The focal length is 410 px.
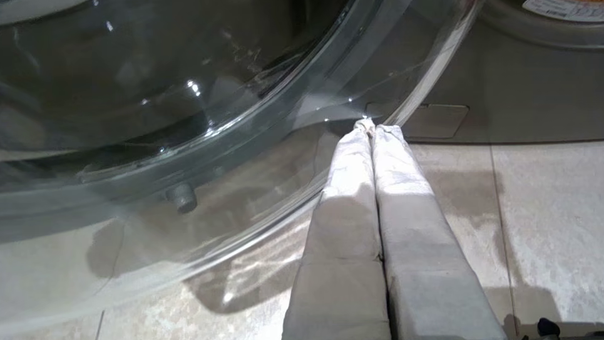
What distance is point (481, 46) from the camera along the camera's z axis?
524 millimetres

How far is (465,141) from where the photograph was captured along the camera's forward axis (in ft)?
2.478

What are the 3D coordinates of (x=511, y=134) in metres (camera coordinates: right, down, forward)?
(0.395, -0.066, 0.733)

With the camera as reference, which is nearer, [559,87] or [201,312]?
[559,87]

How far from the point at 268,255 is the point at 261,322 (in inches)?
4.40

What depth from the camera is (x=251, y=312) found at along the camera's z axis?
69.1 centimetres

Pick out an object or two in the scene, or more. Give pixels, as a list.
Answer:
- glass door (119, 92)

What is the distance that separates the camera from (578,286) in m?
0.661

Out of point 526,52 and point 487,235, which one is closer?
point 526,52

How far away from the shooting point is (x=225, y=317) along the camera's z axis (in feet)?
2.271

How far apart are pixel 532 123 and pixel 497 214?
177 mm

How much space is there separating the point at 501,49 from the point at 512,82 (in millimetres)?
86

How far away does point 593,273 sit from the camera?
66.6 cm

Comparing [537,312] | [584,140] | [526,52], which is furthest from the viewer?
[584,140]

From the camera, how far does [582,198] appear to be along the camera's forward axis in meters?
0.721

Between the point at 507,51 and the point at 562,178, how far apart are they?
355 millimetres

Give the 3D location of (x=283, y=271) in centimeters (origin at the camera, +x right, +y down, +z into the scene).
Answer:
(-3.0, 17.8, 71.2)

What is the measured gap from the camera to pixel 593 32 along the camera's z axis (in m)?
0.502
